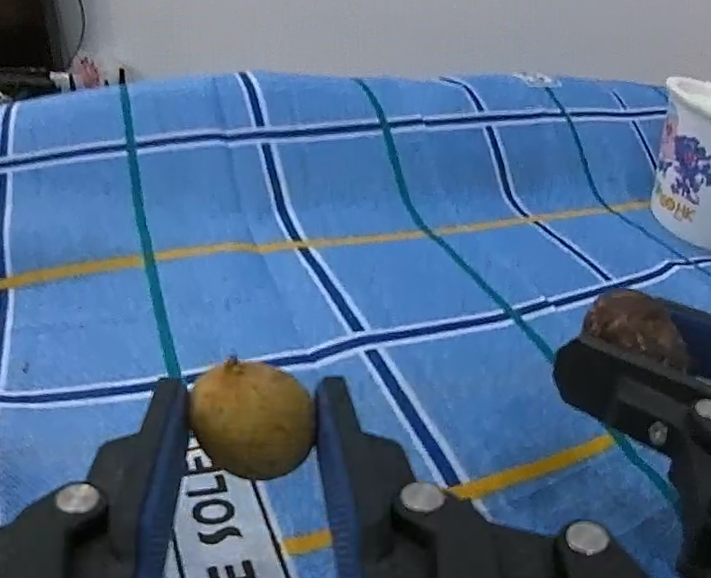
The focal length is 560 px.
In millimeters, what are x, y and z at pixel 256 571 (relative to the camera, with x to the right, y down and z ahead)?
(-27, 86, 150)

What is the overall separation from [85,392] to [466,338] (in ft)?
0.54

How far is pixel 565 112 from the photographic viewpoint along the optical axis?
15.24 inches

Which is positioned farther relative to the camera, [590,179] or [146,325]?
[590,179]

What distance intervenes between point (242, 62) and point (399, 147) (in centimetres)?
123.3

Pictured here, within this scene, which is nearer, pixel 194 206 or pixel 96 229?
pixel 96 229

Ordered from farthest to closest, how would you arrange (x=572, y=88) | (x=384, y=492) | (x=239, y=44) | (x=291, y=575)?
(x=239, y=44)
(x=572, y=88)
(x=291, y=575)
(x=384, y=492)

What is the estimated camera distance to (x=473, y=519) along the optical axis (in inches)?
3.12

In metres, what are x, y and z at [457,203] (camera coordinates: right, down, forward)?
(0.066, -0.053, 0.343)

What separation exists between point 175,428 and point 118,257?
0.18m

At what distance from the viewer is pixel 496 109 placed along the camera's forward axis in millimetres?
366

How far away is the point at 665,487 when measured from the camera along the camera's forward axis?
0.18m

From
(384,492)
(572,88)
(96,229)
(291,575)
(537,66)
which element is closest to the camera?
(384,492)

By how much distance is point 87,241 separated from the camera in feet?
0.85

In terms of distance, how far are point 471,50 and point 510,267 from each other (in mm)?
1101

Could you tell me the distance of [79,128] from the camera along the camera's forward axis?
0.936ft

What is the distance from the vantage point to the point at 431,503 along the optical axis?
8.3cm

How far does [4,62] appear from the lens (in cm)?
145.9

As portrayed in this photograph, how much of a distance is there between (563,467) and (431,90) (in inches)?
10.50

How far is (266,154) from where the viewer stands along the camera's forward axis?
12.37 inches

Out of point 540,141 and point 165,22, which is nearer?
point 540,141

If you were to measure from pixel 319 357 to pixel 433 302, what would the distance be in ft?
0.22

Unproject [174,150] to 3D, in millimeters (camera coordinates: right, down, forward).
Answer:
(-103, -80, 298)
